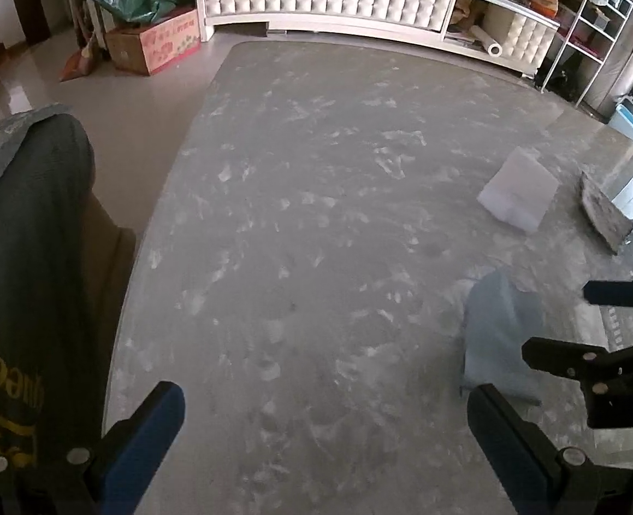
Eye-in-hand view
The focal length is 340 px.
**Question:** Could you estimate how far the spot at column 384, row 20 is from the camera? [inches]
**Answer:** 47.8

**Question:** camera to the spot at column 66, row 235 distance pls
[inches]
**Answer:** 14.5

**Question:** So how far away from us is the spot at column 459, row 73 in this picture? [inches]
**Answer:** 15.2

**Question:** The spot at column 340, row 461 is how far from the camera? [inches]
**Answer:** 6.1

**Question:** I want to know how far the spot at column 340, row 461 is from the spot at column 459, row 73. [inches]
**Answer:** 18.6

**Question:** What's the depth of the spot at column 108, row 303 in this frame? [inches]
**Answer:** 20.1

